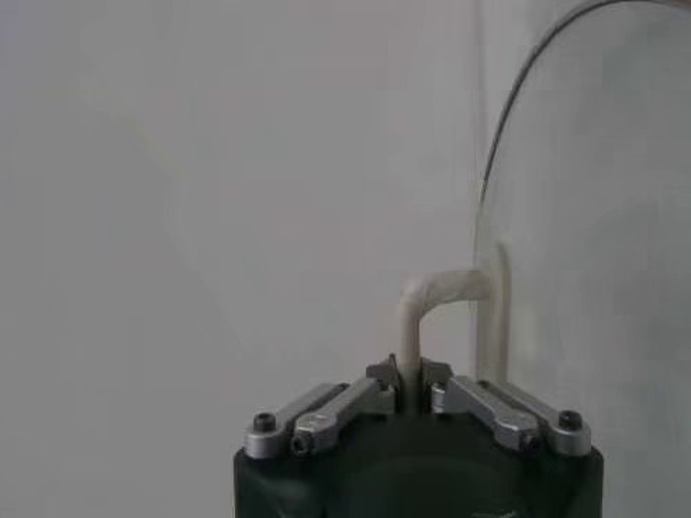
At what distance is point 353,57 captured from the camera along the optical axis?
532 mm

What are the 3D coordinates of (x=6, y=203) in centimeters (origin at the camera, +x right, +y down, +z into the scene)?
(-36.0, -5.9, 51.6)

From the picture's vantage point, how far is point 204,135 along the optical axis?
53.4 cm

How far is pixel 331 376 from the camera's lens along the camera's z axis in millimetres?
549

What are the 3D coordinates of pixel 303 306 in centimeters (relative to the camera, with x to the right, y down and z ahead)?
(-4.8, 5.4, 54.2)

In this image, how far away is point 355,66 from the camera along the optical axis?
1.746ft

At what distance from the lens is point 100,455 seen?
531mm

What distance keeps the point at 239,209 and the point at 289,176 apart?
0.067 metres

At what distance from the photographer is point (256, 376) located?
0.543m

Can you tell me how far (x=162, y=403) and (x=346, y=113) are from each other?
0.390 metres

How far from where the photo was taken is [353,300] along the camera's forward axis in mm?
543

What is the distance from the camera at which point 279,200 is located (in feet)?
1.765

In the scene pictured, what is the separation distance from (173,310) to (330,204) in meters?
0.212

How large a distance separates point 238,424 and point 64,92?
414 millimetres
